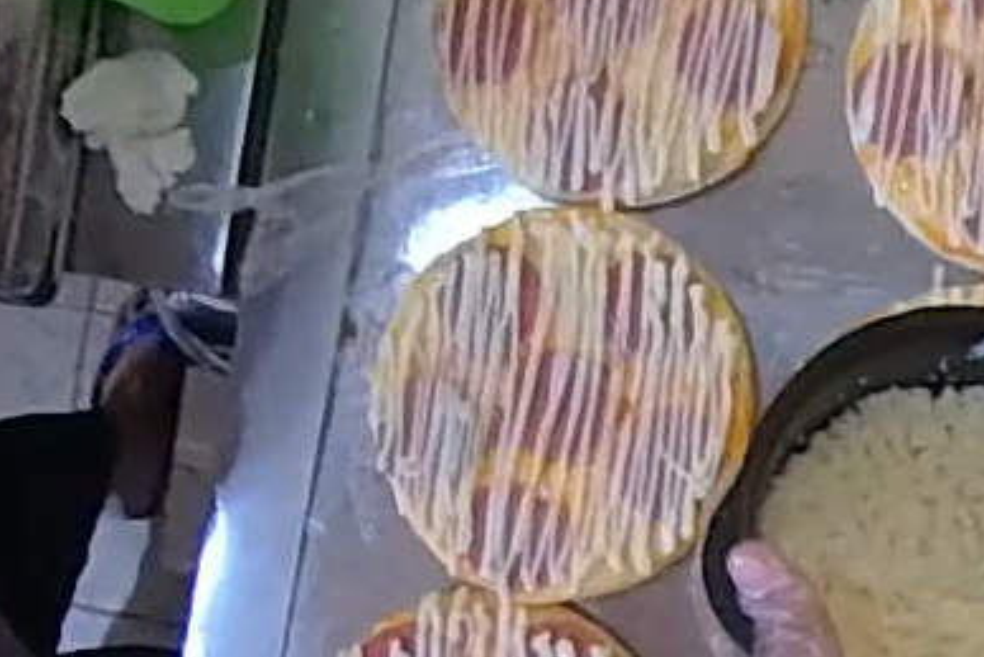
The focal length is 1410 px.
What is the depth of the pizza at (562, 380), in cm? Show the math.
Opposite edges: (562, 207), (562, 601)
Actual size ≈ 15.8 cm
Size in the image = 601 - 207 = 394 px
Distance from the camera = focal length · actual size / size in the image = 1410 · 15.8 / 394 = 56.5 cm
